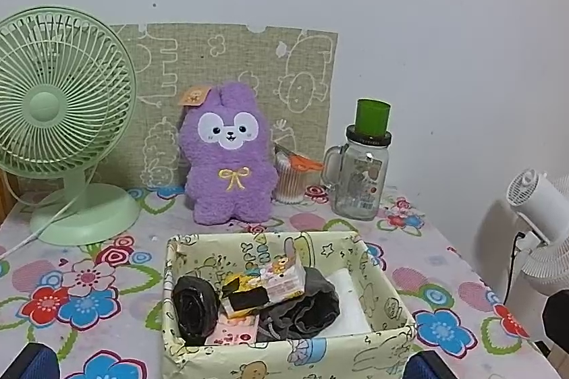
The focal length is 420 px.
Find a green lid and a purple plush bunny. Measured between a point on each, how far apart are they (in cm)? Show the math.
Green lid: at (372, 118), depth ≈ 57.6 cm
Purple plush bunny: at (229, 161), depth ≈ 59.5 cm
Offset in the image plane ≈ 22.3 cm
Depth offset = 59.5 − 57.6 = 1.9 cm
Total distance = √(offset in the image plane² + depth offset²) = √(22.3² + 1.9²) = 22.4 cm
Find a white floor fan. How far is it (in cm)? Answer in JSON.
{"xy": [560, 229], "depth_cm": 64.8}
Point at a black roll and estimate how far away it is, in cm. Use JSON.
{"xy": [194, 303], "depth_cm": 32.3}
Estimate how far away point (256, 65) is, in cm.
64.5
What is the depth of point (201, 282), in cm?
33.7
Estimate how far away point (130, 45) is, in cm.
60.4
